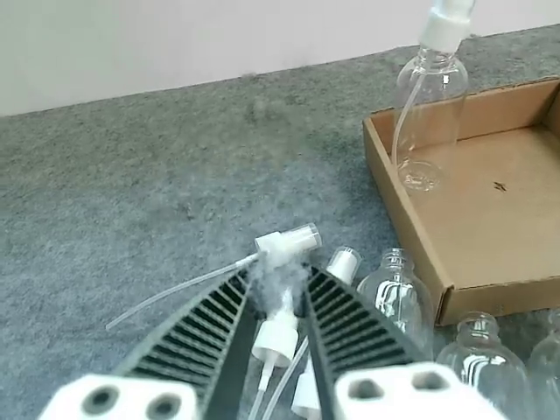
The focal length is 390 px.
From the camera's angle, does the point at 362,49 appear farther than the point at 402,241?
Yes

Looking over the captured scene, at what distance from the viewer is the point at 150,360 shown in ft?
0.289

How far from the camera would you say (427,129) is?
26.3cm

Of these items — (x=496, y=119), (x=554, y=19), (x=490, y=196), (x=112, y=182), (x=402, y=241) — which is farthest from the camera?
(x=554, y=19)

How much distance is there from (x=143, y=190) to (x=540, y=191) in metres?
0.307

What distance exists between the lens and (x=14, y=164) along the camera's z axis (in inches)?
15.53

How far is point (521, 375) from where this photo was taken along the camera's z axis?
186mm

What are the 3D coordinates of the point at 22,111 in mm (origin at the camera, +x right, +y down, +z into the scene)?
(-299, -113, 462)

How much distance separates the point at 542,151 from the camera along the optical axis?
0.995ft

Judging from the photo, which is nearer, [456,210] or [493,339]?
[493,339]

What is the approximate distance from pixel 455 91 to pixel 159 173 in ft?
0.803

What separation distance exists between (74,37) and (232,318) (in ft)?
1.362

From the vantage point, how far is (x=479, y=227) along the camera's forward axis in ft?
0.871

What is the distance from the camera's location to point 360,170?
1.050 feet

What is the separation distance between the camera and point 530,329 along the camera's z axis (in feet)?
0.712

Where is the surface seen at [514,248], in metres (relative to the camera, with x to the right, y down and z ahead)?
(0.149, 0.025, 0.251)

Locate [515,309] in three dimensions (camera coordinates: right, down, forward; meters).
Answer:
(0.132, 0.056, 0.220)

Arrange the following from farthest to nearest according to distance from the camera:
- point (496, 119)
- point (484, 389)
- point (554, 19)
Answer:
point (554, 19)
point (496, 119)
point (484, 389)

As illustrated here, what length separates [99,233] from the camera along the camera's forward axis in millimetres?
314

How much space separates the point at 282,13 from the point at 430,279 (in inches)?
12.29

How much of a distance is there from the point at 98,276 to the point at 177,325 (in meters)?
0.213

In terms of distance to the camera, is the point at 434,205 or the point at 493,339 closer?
the point at 493,339

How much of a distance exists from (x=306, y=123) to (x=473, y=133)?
0.467 feet
